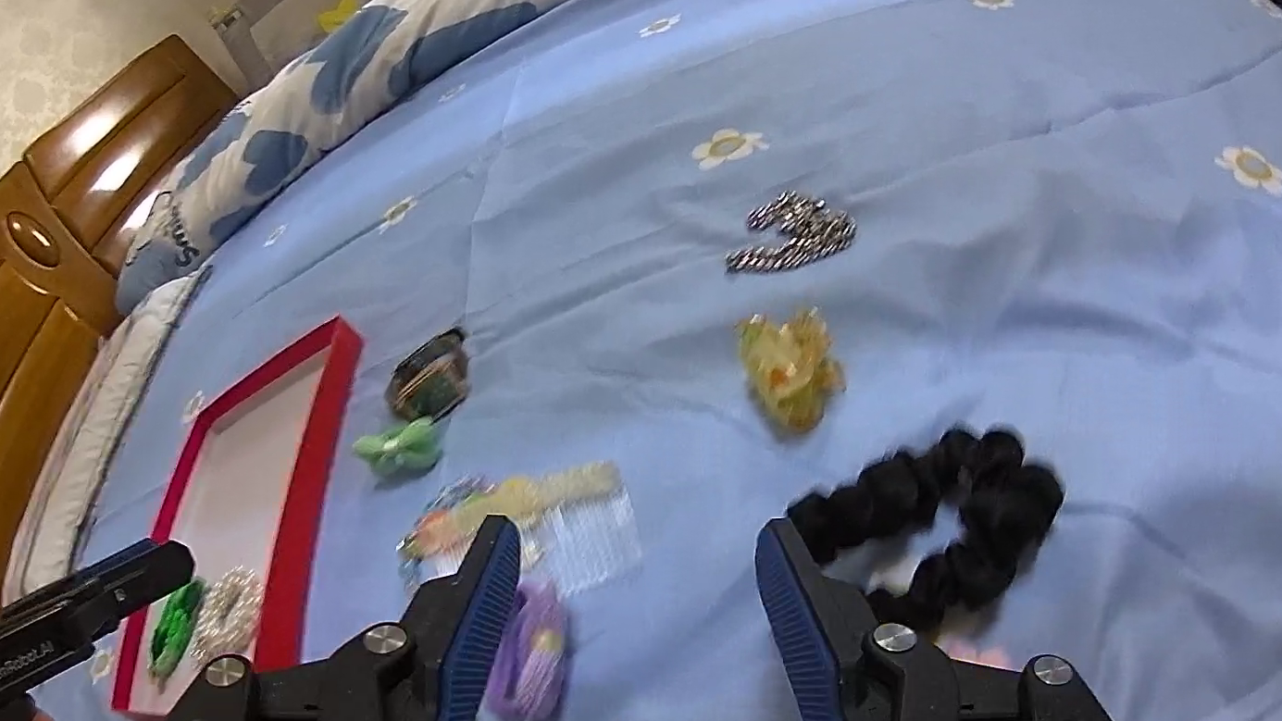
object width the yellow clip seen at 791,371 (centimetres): 3.3
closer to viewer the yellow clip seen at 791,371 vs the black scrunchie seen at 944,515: black scrunchie
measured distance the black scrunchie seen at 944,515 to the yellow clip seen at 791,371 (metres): 0.071
